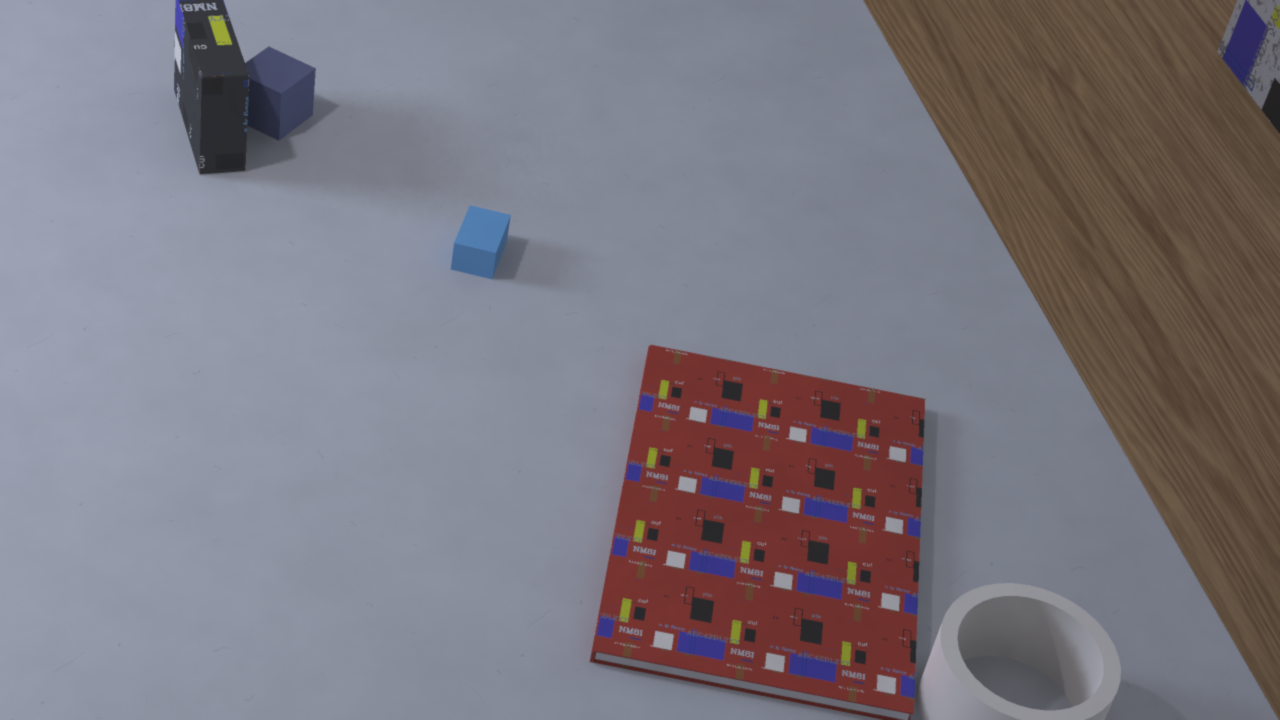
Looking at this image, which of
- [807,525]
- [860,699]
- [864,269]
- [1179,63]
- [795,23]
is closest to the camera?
[860,699]

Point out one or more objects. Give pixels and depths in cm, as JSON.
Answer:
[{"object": "block", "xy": [480, 242], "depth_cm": 134.2}]

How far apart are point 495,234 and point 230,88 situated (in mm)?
185

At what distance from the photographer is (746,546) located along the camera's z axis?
120.0cm

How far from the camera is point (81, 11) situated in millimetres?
1496

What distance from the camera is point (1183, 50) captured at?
299.5 cm

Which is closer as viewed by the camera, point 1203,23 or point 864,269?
point 864,269

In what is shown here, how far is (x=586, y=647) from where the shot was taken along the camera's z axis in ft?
3.743

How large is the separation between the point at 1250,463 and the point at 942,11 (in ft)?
2.866

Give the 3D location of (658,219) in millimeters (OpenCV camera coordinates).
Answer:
(12, -91, 1421)

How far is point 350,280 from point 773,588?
33.5 cm

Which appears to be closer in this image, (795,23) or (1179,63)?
(795,23)

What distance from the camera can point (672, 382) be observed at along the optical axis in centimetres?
129.1

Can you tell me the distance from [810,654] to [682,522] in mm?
109

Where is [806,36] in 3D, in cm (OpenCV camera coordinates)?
(12.2, -23.7, 161.2)

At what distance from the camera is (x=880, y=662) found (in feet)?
3.778

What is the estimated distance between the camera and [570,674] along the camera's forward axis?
3.693 ft

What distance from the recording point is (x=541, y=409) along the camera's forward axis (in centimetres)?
127.0
